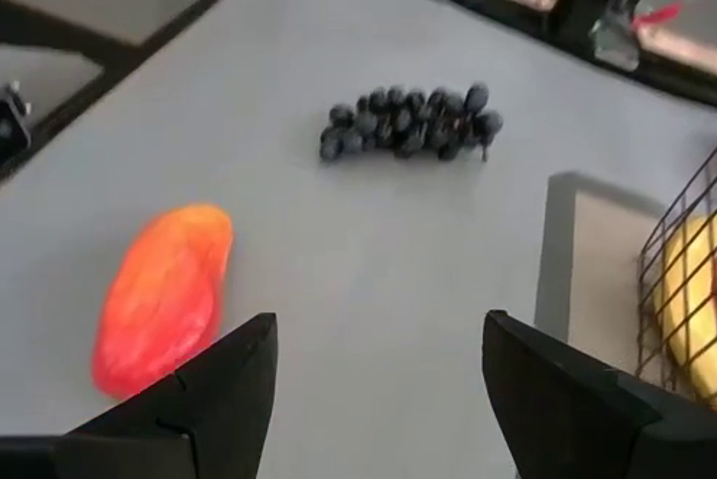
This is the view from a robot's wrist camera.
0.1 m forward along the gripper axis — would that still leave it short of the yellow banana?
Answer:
yes
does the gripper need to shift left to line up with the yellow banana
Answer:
no
